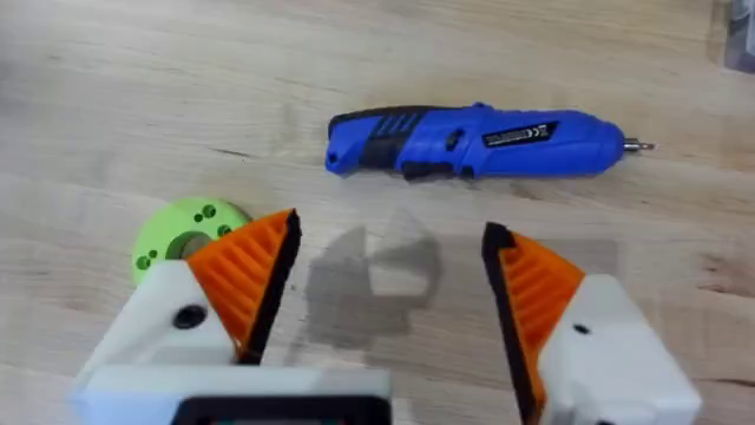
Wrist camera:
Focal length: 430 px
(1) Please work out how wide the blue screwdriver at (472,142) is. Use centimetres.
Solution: About 4.8 cm
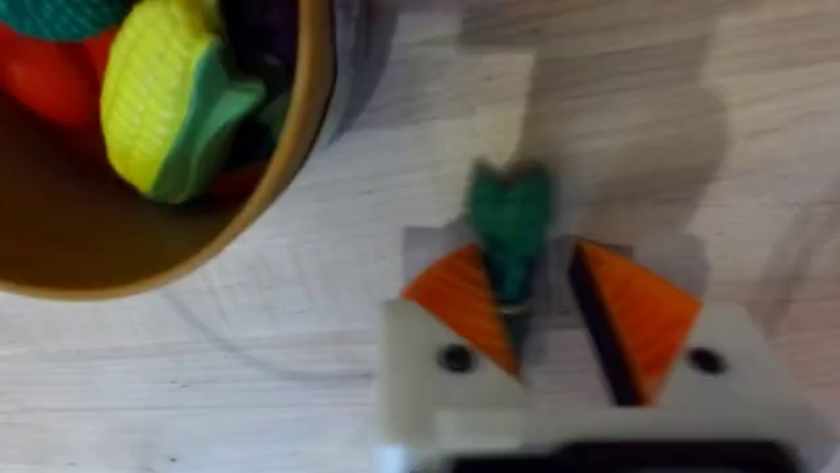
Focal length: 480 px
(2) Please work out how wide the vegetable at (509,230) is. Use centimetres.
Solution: About 2.9 cm
